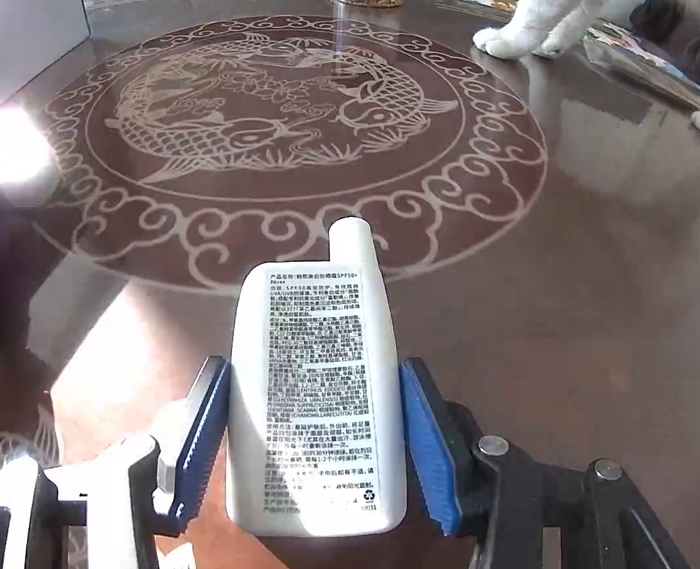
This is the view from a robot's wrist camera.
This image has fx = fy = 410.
[INFO] pixel (639, 199) camera range (mm): 207
[INFO] 3D dist pixel (466, 442) to pixel (560, 88) (mm): 333
[INFO] distance camera to pixel (466, 442) (mm): 80
[INFO] pixel (62, 188) camera range (mm): 175
[INFO] real distance pixel (210, 310) to pixel (370, 351) (mm): 64
[INFO] pixel (210, 310) camera range (mm): 142
[INFO] pixel (370, 351) camera depth (mm): 113
[INFO] depth of pixel (560, 88) (mm): 290
